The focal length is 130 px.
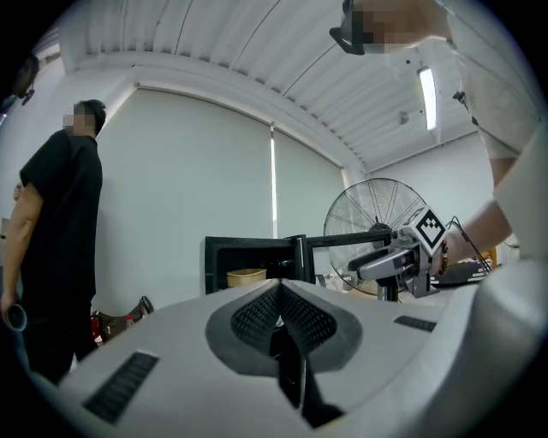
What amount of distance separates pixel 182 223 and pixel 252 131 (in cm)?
122.4

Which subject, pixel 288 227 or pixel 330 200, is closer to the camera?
pixel 288 227

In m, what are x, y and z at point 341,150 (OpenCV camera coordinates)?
(1.233, -1.272, 2.117)

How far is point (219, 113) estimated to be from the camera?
1.117 m

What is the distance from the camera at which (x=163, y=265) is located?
2.213ft

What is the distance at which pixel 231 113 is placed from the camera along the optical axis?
1.205m

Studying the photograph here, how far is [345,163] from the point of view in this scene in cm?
236.7

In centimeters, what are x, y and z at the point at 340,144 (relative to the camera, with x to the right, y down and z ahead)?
(122.1, -139.0, 209.8)

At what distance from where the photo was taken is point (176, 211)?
78.6 cm

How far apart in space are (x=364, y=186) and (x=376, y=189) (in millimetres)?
88

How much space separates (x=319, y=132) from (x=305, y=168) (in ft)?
2.504

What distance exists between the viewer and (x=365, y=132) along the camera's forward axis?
1.814m

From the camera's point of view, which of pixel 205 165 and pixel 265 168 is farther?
pixel 265 168

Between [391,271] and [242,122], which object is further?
[242,122]

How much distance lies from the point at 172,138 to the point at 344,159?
9.000ft

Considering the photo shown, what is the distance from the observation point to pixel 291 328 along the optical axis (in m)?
0.081

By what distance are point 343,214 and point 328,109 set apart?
1.770 m

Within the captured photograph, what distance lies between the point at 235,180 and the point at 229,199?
187 millimetres

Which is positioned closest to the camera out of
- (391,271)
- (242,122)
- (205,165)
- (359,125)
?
(391,271)

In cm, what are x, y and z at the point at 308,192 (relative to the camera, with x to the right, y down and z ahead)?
(42.7, -32.0, 162.4)

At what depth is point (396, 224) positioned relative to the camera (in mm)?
667

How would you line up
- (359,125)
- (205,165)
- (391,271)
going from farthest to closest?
(359,125) > (205,165) > (391,271)

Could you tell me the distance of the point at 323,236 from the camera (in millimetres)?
496
